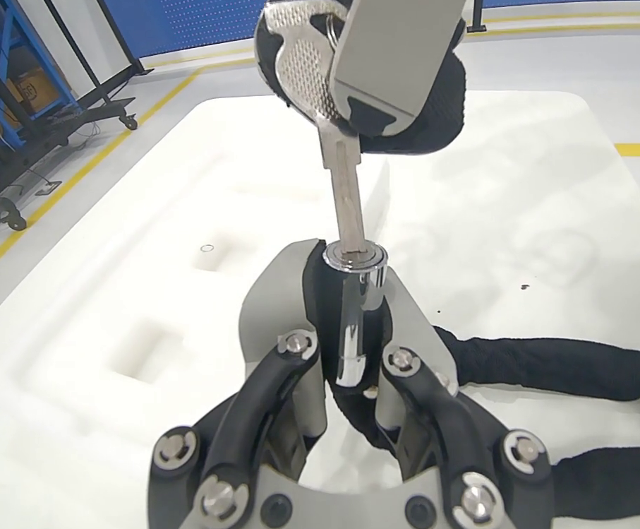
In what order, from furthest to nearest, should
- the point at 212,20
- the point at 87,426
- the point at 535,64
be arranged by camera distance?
the point at 212,20
the point at 535,64
the point at 87,426

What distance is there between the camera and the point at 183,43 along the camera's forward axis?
3104mm

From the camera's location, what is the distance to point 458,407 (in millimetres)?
72

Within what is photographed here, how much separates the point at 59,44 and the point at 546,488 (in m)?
3.705

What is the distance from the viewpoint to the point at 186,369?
0.211 metres

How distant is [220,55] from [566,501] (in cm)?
371.1

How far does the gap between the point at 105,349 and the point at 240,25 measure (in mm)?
3384

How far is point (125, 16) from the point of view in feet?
9.853

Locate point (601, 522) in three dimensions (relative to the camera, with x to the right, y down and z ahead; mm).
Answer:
(142, 131, 145)

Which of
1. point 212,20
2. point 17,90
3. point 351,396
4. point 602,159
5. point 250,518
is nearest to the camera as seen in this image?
point 250,518

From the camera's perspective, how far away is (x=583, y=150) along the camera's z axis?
1.152 feet

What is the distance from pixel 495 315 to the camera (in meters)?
0.237

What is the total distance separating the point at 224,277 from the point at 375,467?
0.544 ft

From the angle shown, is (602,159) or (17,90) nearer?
(602,159)

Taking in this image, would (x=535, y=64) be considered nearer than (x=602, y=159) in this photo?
No

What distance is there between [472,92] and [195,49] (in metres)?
3.414

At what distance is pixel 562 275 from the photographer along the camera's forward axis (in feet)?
0.819

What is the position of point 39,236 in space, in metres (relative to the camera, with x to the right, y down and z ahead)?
(-1.328, -0.134, 1.664)

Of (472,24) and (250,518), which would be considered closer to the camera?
(250,518)

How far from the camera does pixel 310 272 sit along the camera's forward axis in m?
0.109

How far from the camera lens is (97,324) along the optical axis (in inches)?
9.81

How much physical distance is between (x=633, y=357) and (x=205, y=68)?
3.649 metres

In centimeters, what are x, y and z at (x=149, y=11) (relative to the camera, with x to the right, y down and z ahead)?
(-145.5, -214.8, 292.8)
